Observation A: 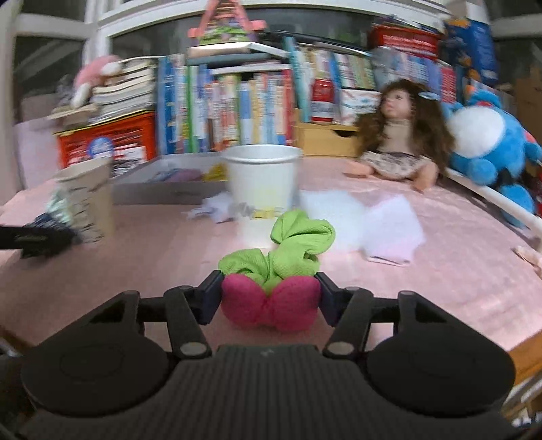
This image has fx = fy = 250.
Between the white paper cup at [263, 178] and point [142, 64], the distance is 609 mm.
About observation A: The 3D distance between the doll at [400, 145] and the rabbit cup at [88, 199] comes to 524 mm.
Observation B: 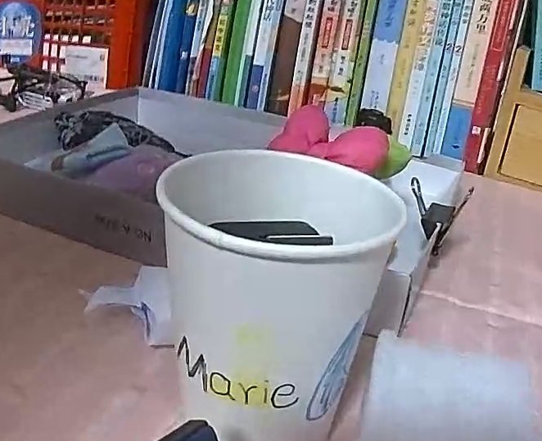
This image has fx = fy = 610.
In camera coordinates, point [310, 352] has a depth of 170 mm.
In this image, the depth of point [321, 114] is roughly 351 mm.
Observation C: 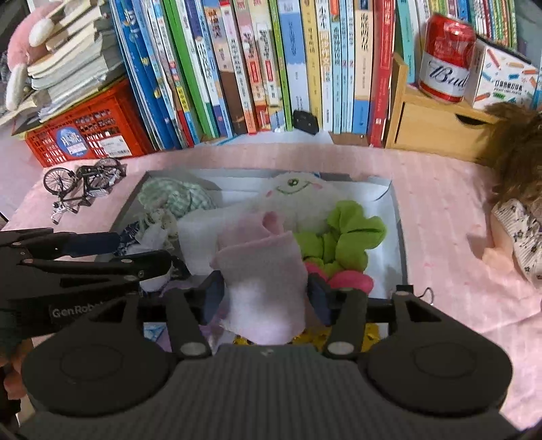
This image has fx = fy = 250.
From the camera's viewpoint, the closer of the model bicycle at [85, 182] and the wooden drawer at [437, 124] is the wooden drawer.
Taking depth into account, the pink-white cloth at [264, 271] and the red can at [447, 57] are 303 mm apart.
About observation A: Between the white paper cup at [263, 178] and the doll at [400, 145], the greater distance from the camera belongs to the doll.
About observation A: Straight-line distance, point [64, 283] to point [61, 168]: 692 mm.
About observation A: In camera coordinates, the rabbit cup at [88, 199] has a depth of 223 mm.
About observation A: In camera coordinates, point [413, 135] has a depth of 422 mm.
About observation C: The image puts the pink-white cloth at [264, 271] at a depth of 129 mm.
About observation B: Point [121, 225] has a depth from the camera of 310 mm.
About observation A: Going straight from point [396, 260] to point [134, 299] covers 218 mm.
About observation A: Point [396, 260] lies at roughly 214 mm from the camera.
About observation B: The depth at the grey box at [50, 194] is 326 mm.
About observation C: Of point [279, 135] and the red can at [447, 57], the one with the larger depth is point [279, 135].
